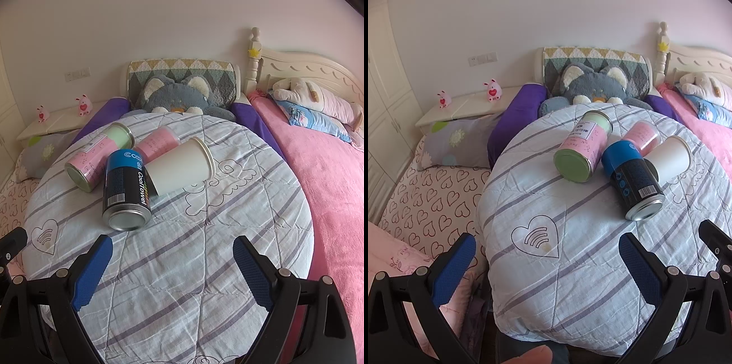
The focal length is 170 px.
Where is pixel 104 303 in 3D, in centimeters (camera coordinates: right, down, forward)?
(-9.2, 14.6, 15.5)

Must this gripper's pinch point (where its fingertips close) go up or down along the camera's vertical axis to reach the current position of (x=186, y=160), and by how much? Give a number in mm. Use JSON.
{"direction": "up", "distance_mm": 74}

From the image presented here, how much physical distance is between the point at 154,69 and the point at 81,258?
111.0 cm

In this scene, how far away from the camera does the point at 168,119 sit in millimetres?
446

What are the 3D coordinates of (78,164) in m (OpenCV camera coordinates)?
(-0.161, -0.030, 0.235)

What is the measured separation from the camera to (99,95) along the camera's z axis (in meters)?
1.163

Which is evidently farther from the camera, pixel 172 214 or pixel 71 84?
pixel 71 84

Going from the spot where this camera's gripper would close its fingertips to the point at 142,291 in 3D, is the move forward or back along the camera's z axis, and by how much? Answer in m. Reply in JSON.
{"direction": "forward", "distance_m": 0.045}

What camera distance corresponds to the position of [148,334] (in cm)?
13.4

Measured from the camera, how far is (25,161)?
0.847 metres

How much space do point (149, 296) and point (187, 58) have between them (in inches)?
47.79

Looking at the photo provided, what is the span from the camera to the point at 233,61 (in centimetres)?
94.7

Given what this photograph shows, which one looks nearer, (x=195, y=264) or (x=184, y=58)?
(x=195, y=264)

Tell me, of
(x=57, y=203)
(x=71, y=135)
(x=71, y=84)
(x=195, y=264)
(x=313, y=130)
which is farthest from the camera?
(x=71, y=84)

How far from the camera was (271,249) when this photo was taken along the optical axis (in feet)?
0.680

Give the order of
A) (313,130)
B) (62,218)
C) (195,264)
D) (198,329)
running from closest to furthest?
1. (198,329)
2. (195,264)
3. (62,218)
4. (313,130)

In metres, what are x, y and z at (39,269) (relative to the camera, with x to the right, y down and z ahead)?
(-0.213, 0.130, 0.168)

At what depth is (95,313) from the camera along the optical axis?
143 mm

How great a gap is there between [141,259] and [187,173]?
13.5 centimetres

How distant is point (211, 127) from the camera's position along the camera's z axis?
0.415 m

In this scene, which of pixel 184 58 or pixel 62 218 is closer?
pixel 62 218

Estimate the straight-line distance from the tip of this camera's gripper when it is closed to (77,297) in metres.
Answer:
0.083

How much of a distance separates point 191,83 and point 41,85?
1384mm

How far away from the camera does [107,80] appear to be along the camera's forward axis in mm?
1074

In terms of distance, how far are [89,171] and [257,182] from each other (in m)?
0.288

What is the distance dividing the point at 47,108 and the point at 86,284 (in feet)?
6.096

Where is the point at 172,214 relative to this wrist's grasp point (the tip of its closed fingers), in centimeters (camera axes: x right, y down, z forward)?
(-0.8, 0.3, 12.4)
